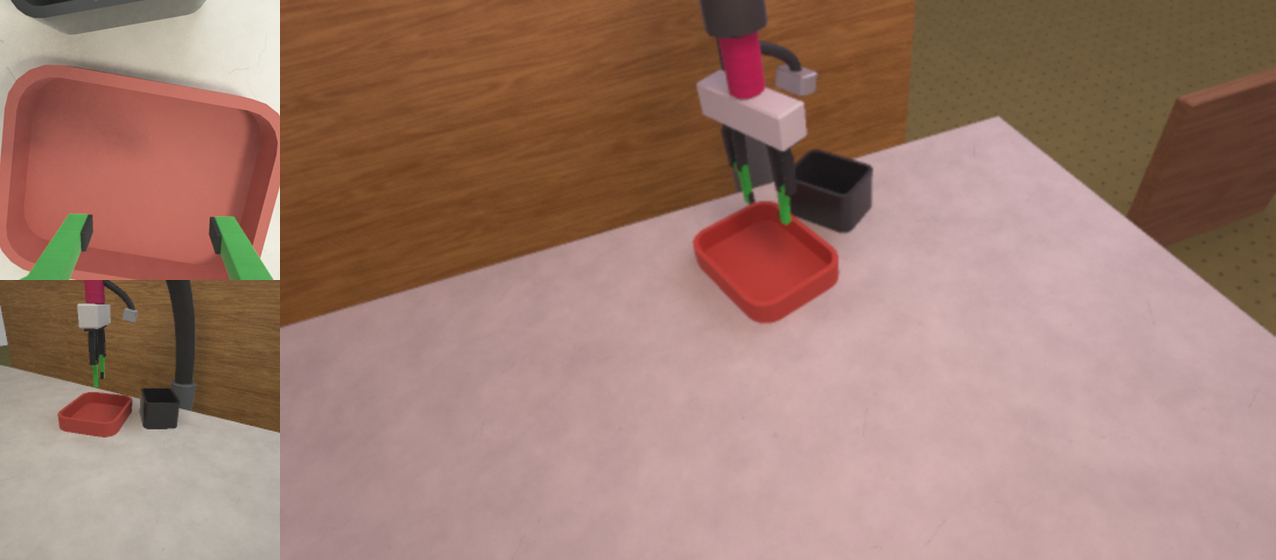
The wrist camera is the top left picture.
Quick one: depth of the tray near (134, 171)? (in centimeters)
It's roughly 24.3cm from the lens.
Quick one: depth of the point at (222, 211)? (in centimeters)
It's roughly 24.7cm from the lens.
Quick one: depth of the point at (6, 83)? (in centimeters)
It's roughly 23.5cm from the lens.
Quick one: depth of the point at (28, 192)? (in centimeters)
It's roughly 24.8cm from the lens.
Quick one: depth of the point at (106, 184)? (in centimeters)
It's roughly 24.5cm from the lens.
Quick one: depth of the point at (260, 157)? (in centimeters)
It's roughly 23.1cm from the lens.
